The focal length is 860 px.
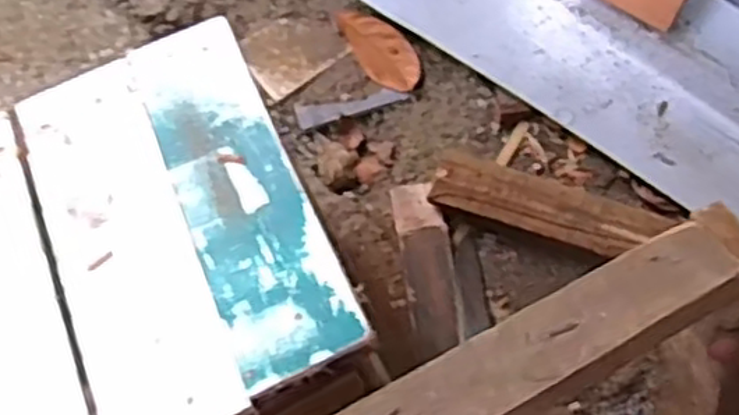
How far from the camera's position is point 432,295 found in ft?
3.02

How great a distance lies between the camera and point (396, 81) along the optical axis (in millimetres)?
1109

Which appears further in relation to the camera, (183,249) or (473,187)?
(473,187)

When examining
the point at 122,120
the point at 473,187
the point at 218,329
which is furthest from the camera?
the point at 473,187

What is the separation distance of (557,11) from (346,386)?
673 millimetres

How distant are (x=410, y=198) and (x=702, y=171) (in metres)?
0.35

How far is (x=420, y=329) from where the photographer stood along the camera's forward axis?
2.986 feet

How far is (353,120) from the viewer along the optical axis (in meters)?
1.10

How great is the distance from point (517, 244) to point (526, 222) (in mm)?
42

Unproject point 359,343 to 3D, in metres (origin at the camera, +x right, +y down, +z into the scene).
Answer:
(-0.003, 0.083, 0.549)

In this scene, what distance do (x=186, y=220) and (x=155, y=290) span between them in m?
0.05

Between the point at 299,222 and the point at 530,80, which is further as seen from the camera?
the point at 530,80

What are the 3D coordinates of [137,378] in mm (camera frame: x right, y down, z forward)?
(-137, 103, 577)

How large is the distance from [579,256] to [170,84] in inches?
19.72

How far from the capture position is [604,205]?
0.93m

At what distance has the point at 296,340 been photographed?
1.839ft

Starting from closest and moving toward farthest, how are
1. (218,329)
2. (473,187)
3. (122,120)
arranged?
(218,329) < (122,120) < (473,187)

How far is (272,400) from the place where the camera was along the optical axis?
55.9 centimetres

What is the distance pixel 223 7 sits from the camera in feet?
3.98

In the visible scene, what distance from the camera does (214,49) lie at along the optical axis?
67.2 centimetres

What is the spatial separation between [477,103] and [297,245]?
53.5 cm

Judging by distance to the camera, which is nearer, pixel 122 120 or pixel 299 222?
pixel 299 222

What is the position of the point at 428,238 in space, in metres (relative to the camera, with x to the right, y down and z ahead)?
(0.068, 0.034, 0.954)
